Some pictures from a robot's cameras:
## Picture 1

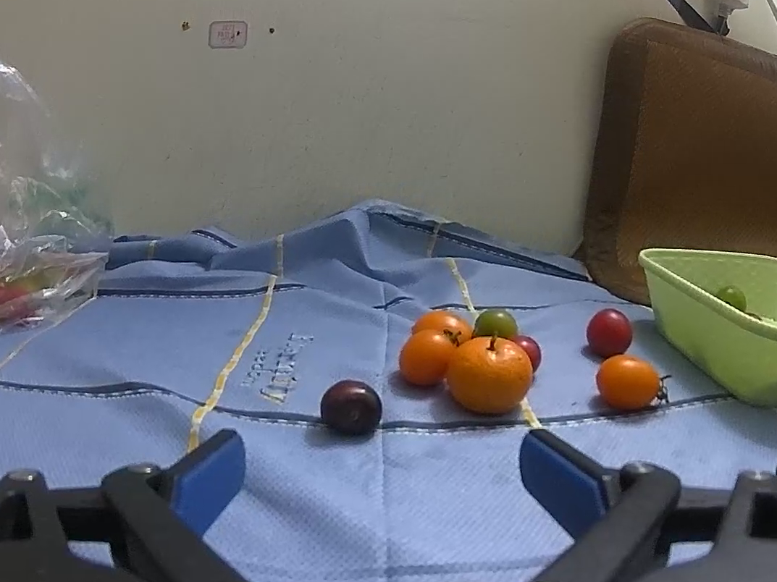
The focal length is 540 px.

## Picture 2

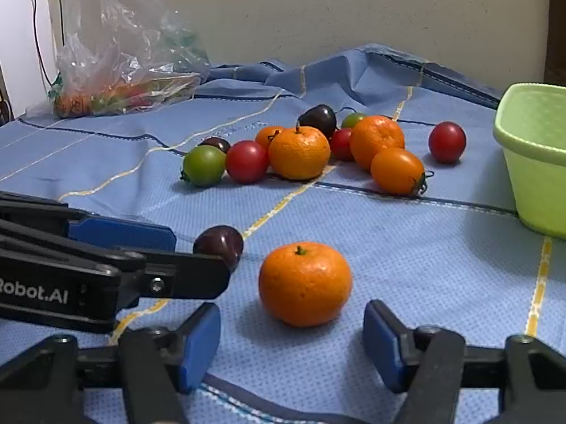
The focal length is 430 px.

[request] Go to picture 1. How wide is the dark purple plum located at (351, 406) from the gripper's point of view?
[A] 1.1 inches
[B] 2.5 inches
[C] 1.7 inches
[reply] [A]
